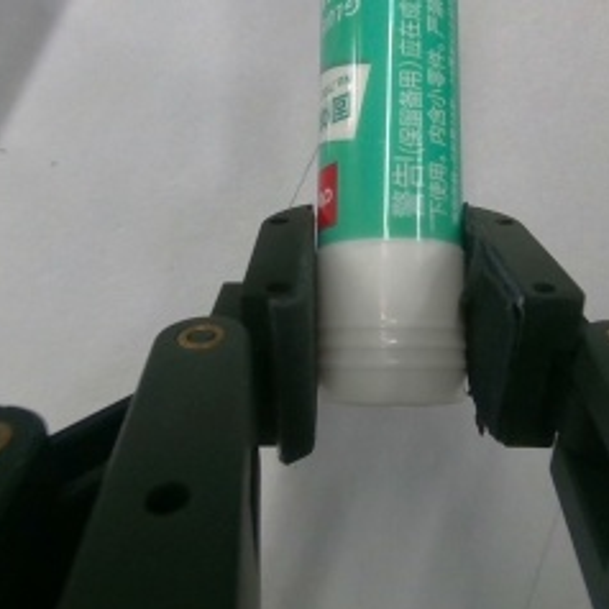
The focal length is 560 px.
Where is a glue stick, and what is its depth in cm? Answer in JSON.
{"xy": [390, 259], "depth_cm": 8.2}
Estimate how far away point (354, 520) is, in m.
0.134
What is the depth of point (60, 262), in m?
0.141
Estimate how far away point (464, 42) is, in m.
0.156
